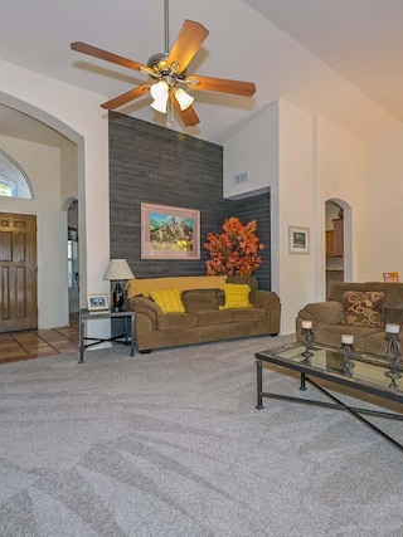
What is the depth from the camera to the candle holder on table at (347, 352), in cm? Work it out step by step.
Edge pixels: (347, 334), (347, 375)
Physical size across the view ≈ 29.1 cm
Size in pixels = 375 - 334 = 41 px
Focal length ≈ 340 px
Depth = focal length · physical size / size in pixels = 340 · 29.1 / 41 = 241.3 cm
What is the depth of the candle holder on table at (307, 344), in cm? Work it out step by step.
Edge pixels: (306, 320), (307, 364)
Physical size across the view ≈ 35.6 cm
Size in pixels = √((307 - 306)² + (364 - 320)²) = 44 px
Depth = focal length · physical size / size in pixels = 340 · 35.6 / 44 = 275.1 cm
